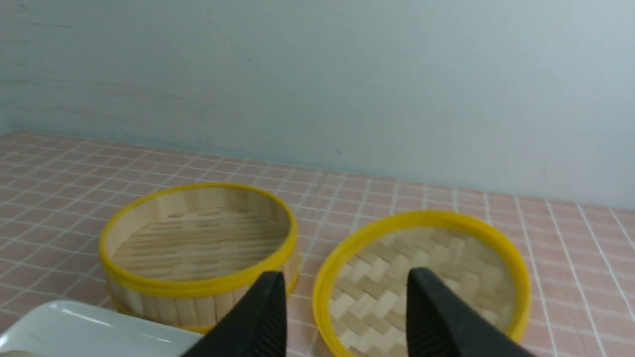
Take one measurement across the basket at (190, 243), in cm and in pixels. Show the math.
Real span: about 20.4 cm
Opposite edges: (107, 280), (296, 233)
Span in pixels = sqrt((296 - 107)^2 + (280 - 233)^2) = 195 px
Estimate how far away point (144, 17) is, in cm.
81.4
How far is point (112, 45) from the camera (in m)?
0.864
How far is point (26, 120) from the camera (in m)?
1.023
